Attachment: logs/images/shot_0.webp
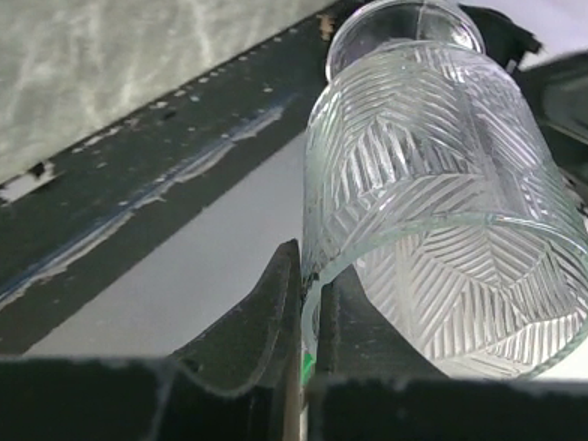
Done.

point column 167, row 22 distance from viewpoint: 34 centimetres
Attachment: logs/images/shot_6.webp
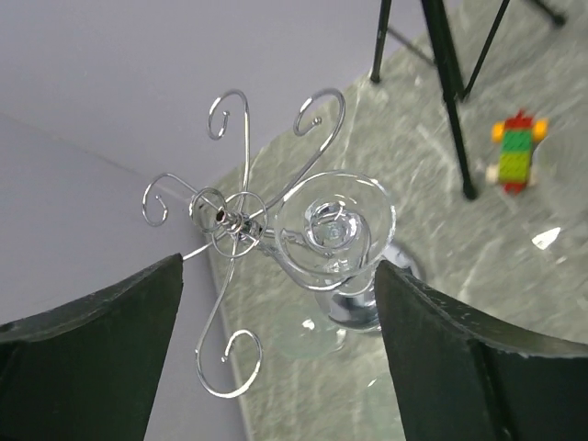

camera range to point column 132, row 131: 66 centimetres
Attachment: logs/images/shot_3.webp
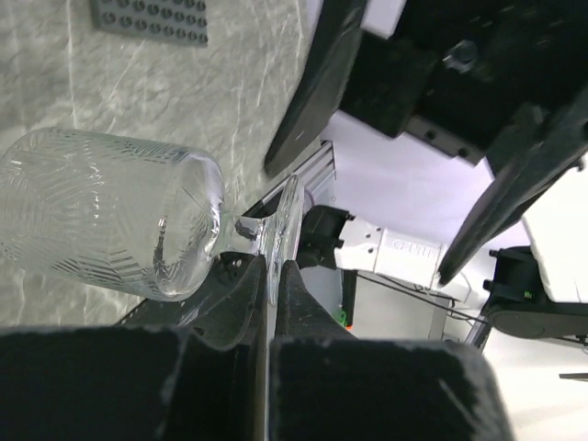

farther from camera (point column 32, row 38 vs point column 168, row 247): Point column 32, row 38
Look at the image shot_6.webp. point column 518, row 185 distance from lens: 46 centimetres
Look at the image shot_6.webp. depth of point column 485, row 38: 57 centimetres
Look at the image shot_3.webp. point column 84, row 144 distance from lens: 14 centimetres
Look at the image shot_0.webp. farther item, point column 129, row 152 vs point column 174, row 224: Point column 174, row 224
